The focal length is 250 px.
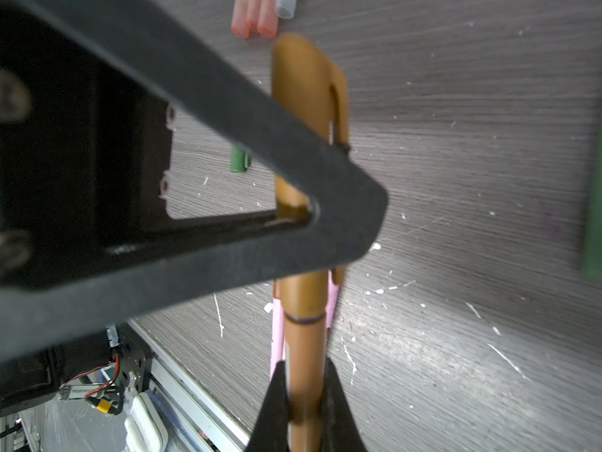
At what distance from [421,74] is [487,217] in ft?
0.287

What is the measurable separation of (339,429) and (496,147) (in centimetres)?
14.5

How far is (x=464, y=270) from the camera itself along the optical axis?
0.462 feet

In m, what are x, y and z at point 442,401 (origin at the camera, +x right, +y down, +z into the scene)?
(0.084, 0.097, 0.147)

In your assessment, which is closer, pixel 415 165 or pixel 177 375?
pixel 415 165

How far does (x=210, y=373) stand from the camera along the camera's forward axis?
26.6cm

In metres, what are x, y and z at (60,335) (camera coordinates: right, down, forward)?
(-0.040, 0.017, 0.043)

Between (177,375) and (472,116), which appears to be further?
(177,375)

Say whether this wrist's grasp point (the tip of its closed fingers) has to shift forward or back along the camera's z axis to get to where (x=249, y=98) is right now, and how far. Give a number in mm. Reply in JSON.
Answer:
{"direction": "back", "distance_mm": 52}

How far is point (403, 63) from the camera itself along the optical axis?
0.518 ft

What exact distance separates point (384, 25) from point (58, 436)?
88.4 cm

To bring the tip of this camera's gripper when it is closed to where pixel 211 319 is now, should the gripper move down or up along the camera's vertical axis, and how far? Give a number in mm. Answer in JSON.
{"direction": "down", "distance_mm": 40}

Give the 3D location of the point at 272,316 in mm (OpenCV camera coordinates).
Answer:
(-25, 73, 218)

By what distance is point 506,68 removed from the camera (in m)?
0.130

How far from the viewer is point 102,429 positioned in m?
0.413

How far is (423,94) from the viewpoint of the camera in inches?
5.98

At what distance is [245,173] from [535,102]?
0.200 meters

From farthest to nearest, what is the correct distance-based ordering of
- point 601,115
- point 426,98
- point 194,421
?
point 194,421 → point 426,98 → point 601,115

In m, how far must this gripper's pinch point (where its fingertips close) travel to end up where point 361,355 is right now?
0.097

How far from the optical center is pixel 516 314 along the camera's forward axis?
12.8 cm

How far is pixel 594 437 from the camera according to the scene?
0.113 meters

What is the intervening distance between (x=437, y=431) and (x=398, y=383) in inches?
1.18

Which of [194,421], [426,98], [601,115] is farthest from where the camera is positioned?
[194,421]

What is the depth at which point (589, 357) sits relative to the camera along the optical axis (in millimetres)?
114

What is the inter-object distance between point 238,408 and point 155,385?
0.154m

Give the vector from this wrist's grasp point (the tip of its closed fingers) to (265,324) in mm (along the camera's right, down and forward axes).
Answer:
(-31, 30, 129)

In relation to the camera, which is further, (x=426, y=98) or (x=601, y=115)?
(x=426, y=98)
